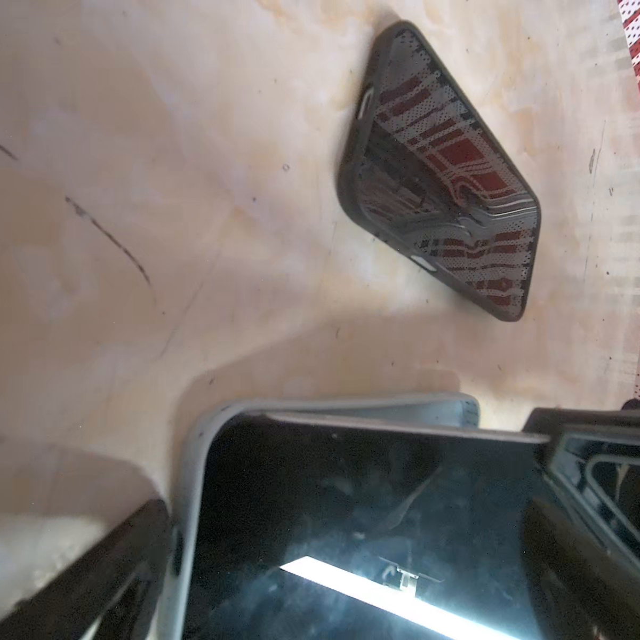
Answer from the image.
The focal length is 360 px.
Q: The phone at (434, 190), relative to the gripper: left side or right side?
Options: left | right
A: right
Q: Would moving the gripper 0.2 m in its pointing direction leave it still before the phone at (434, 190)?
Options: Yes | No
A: No
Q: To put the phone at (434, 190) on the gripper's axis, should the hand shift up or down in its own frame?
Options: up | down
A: up
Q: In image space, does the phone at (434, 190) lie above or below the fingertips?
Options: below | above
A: above
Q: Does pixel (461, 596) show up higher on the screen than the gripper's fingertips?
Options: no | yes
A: no
